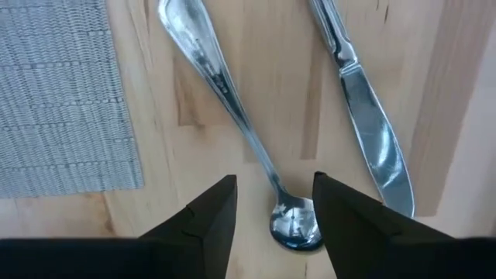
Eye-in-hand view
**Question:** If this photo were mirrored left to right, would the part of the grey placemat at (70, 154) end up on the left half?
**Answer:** no

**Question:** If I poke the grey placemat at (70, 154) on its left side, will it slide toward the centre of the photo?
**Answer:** yes

